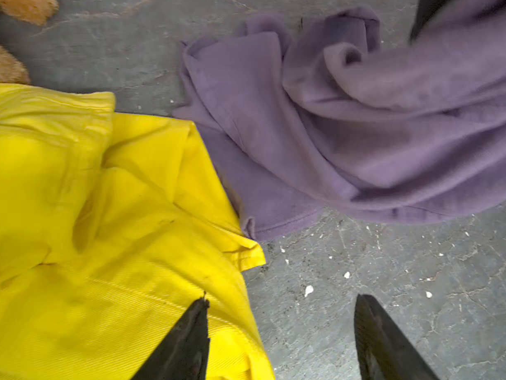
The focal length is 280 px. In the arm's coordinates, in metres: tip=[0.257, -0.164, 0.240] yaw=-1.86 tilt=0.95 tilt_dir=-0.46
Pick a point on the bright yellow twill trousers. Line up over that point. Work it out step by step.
Bright yellow twill trousers: at (38, 222)
Where the gripper would land: (240, 310)
Offset right in the image ~ -0.149 m
Offset up in the image ~ 0.053 m
Image right, in the arm's axes = (cos(yaw), sin(yaw)) = (cos(-1.86), sin(-1.86)) = (-0.285, -0.958)
Image up, in the arm's axes = (-sin(yaw), cos(yaw)) = (0.958, -0.285)
Move = offset right * image right + offset up * image up = -0.149 * (-0.285, -0.958) + 0.053 * (0.958, -0.285) = (0.093, 0.128) m
New position = tip + move = (0.257, -0.164) + (0.093, 0.128) = (0.350, -0.036) m
Distance to move = sqrt(0.093**2 + 0.128**2) = 0.158 m
Already lined up (within 0.02 m)? 0.158 >= 0.02, so no
